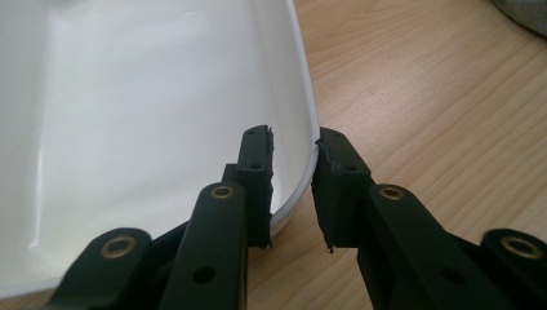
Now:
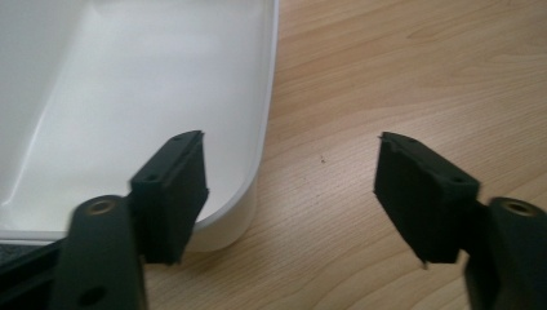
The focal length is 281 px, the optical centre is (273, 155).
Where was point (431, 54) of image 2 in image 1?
[305, 17]
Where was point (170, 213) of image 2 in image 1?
on the gripper
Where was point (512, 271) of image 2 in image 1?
on the gripper
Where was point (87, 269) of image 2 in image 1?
on the gripper
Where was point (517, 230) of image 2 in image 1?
on the gripper
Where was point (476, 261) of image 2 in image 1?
on the gripper
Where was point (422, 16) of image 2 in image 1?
out of view
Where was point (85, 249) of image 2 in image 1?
on the gripper
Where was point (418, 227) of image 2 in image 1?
on the gripper
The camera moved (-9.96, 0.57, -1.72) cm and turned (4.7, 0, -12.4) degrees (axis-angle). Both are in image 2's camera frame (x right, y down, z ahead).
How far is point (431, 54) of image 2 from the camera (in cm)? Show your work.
Same point in image 1: (305, 17)
Lens distortion: small
With the camera's turn undone = (305, 17) rotated by (-4.7, 0, 12.4) degrees = (329, 54)
Disparity in x = 329 - 431 = -102 px
Pixels from centre = 329 - 273 = 56 px
Depth = (focal length · move right - pixels from centre · move ahead) / disparity = (281 · (-9.96) - 56 · (-1.72)) / (-102) = (-2798.76 - (-96.32)) / (-102) = -2702.44 / (-102) = 26.5 cm
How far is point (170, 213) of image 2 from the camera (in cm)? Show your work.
Same point in image 1: it moves with the camera, so can't triangulate
Depth by eye ≈ 7.3 cm
